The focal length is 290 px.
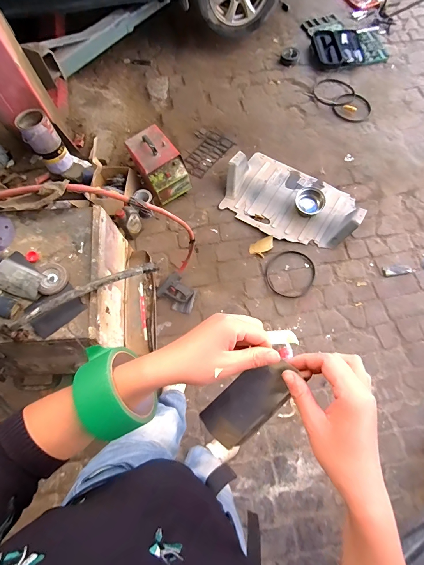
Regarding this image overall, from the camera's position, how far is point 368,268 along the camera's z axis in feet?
5.030

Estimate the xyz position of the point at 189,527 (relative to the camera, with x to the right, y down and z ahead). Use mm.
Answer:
(-24, 262, 312)

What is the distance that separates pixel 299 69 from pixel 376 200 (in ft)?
3.726

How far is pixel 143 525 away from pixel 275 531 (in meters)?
1.227

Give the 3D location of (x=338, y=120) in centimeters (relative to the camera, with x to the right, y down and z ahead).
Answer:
(81.4, -104.3, 188.1)

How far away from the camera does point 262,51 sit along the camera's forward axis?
2.132 m

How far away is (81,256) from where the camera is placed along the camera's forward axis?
31.95 inches

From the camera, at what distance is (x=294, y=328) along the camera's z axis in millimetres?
1437

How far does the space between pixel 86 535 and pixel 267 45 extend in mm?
2762

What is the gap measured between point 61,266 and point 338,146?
5.772ft

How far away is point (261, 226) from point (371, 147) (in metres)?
0.892

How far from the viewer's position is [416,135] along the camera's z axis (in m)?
1.802

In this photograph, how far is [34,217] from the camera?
0.829 m

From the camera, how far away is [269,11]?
194.8 cm

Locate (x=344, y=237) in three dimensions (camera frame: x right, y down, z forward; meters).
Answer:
(0.684, -0.230, 1.505)

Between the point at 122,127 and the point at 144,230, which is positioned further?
the point at 122,127

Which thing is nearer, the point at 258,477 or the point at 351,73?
the point at 258,477

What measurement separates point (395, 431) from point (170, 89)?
238.1cm

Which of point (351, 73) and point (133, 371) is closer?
point (133, 371)

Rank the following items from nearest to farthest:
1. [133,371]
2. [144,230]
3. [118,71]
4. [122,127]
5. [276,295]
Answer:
[133,371] < [276,295] < [144,230] < [122,127] < [118,71]

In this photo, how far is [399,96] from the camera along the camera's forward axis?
6.281 ft

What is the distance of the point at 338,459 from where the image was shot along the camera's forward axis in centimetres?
26.7

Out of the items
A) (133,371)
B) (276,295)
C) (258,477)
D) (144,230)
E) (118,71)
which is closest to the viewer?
(133,371)
